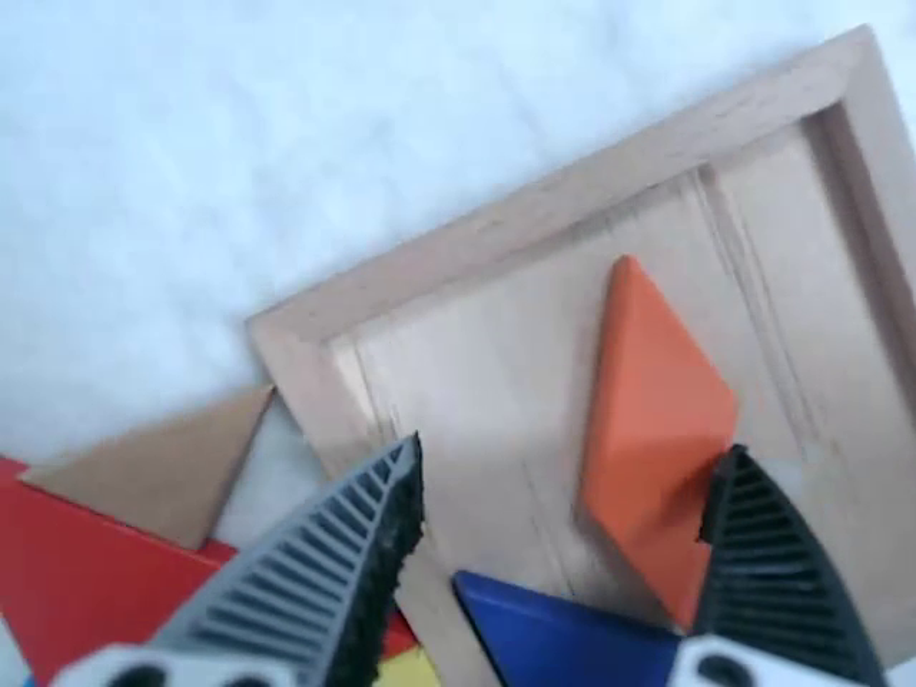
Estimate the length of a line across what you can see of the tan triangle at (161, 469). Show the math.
Actual size ≈ 2.5 cm
Endpoints: (145, 426), (191, 548)
Size in pixels = √((191 - 145)² + (548 - 426)²) = 130 px
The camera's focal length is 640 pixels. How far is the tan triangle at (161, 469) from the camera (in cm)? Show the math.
Distance = focal length · actual size / size in pixels = 640 · 2.5 / 130 = 12.3 cm
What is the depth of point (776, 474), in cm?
13.4
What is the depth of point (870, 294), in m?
0.129
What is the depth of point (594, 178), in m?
0.119
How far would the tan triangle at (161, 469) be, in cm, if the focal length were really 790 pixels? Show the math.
Distance = focal length · actual size / size in pixels = 790 · 2.5 / 130 = 15.2 cm
